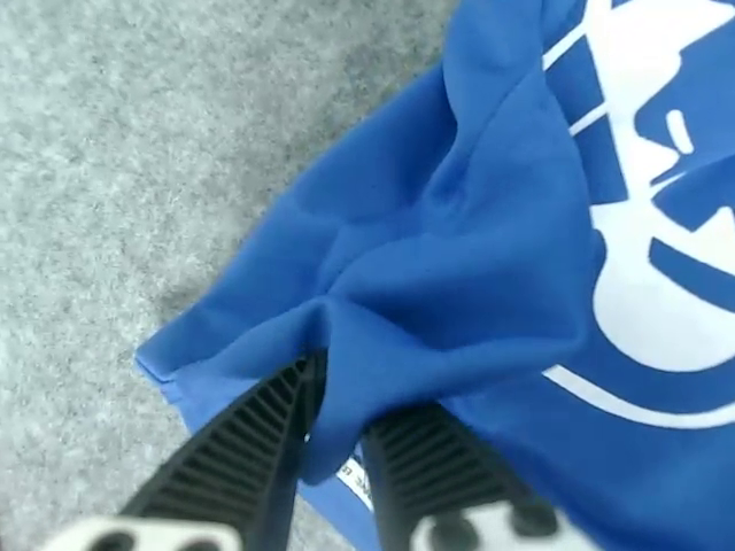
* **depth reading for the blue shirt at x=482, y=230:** 12.5 centimetres
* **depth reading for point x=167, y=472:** 8.7 centimetres
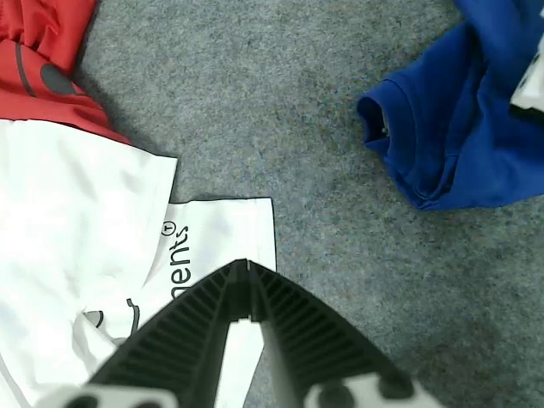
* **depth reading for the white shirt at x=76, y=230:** 25.9 centimetres
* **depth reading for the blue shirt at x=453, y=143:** 24.4 centimetres
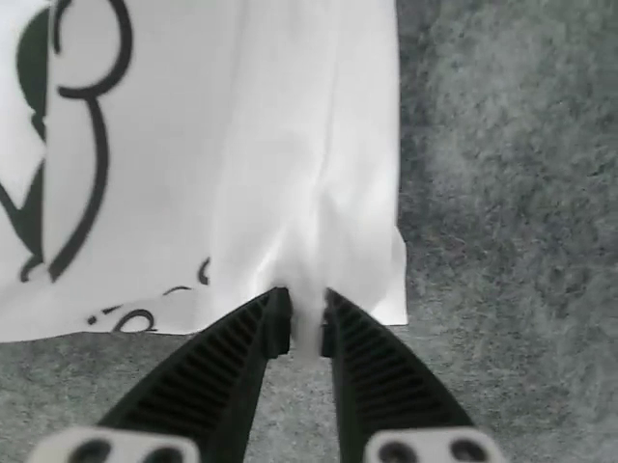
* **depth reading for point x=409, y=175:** 14.6 centimetres
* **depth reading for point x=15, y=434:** 20.4 centimetres
